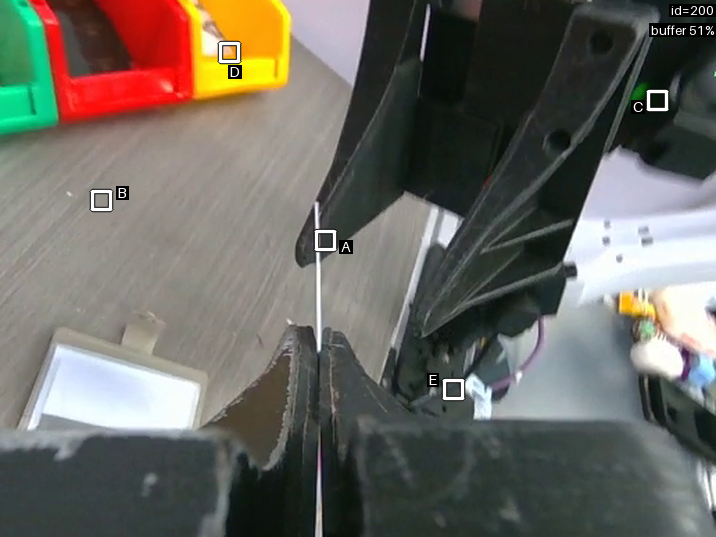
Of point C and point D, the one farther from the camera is point D.
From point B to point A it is 9.8 inches.
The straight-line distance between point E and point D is 16.0 inches.
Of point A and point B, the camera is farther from point B.
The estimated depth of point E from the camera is 20.4 inches.
